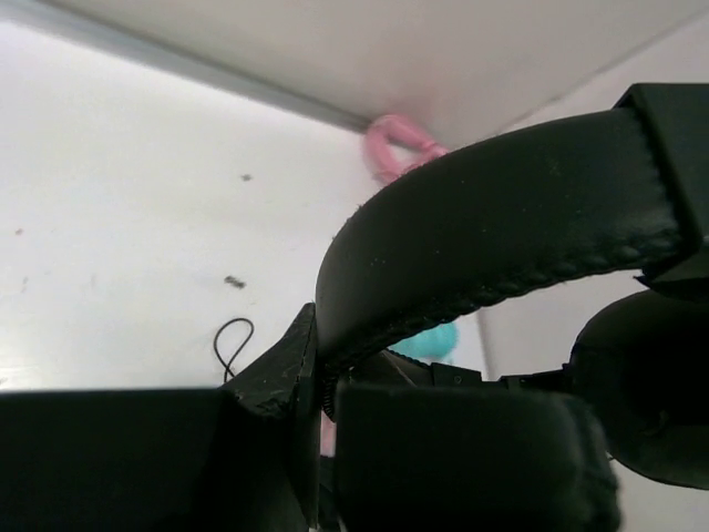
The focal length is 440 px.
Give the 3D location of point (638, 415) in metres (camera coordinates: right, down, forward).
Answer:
(0.103, 0.053, 0.157)

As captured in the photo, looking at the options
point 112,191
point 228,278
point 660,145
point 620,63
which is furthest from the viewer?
point 620,63

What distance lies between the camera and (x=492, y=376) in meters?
0.92

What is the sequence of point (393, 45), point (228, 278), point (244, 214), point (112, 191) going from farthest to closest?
point (393, 45) > point (244, 214) > point (228, 278) > point (112, 191)

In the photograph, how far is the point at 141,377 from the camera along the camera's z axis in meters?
0.51

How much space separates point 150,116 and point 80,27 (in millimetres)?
140

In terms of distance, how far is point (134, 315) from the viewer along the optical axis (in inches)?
20.40

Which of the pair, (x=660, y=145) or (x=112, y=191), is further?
(x=112, y=191)

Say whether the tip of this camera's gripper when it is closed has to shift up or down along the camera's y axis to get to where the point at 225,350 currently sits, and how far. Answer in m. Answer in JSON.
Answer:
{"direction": "down", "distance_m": 0.091}

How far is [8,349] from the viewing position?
17.17 inches

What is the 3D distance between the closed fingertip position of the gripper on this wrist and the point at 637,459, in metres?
0.12

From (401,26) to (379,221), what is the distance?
0.68 m

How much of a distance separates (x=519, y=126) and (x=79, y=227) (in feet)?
2.74

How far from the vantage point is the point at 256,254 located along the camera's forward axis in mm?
645

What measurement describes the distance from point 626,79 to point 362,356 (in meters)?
0.89

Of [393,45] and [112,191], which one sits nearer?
[112,191]

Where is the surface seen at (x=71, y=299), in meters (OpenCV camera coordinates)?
(-0.316, 0.033, 0.481)

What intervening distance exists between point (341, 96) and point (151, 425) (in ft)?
2.76

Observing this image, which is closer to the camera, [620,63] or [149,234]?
[149,234]

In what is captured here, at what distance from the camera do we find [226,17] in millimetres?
610

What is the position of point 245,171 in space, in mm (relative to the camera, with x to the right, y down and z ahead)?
(-168, -152, 669)

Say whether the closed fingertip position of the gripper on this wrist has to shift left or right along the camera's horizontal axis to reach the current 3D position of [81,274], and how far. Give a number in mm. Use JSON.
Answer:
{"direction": "left", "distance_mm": 307}

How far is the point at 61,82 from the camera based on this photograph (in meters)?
0.53

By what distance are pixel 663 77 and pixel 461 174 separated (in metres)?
0.86

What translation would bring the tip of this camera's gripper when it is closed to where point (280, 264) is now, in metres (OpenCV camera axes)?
(-0.107, -0.025, 0.518)

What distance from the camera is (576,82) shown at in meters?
0.81

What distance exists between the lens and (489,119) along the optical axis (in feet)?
3.00
